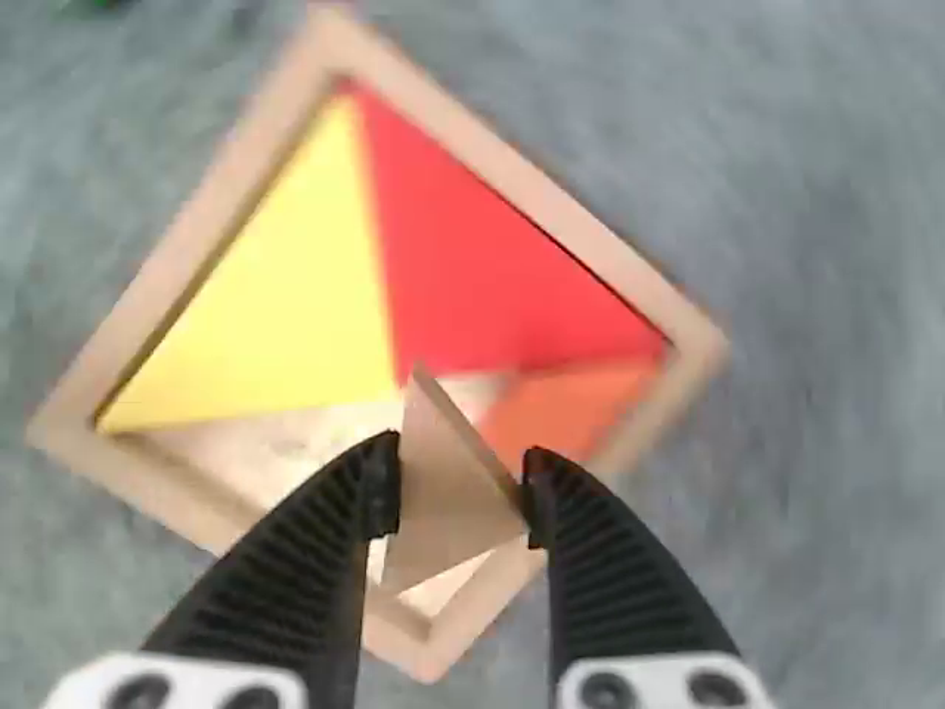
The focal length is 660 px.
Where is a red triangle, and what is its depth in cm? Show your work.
Position in the image: (488, 296)
Opposite edges: (395, 358), (518, 211)
Span in the image = √((518 - 395)² + (358 - 211)²) = 192 px
Actual span ≈ 4.7 cm
Depth = focal length × actual span / span in the image = 660 × 4.7 / 192 = 16.2 cm
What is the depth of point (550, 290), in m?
0.164
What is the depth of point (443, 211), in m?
0.157
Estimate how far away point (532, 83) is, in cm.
16.2
